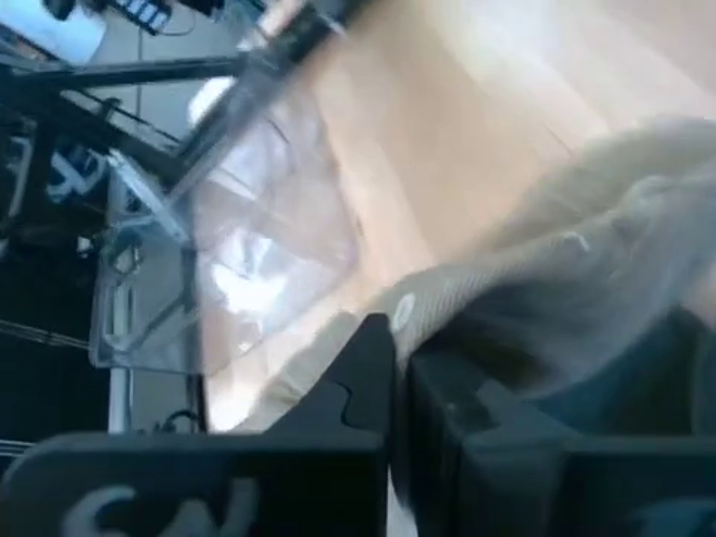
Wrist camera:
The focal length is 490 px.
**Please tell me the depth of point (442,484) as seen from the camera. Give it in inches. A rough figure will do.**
3 in.

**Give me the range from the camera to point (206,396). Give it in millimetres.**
496 mm.

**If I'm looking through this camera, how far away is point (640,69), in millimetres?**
309 mm.

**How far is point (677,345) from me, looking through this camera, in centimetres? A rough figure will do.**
22 cm.

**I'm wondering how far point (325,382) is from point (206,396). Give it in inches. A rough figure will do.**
18 in.

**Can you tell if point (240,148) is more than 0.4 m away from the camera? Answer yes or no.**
Yes.

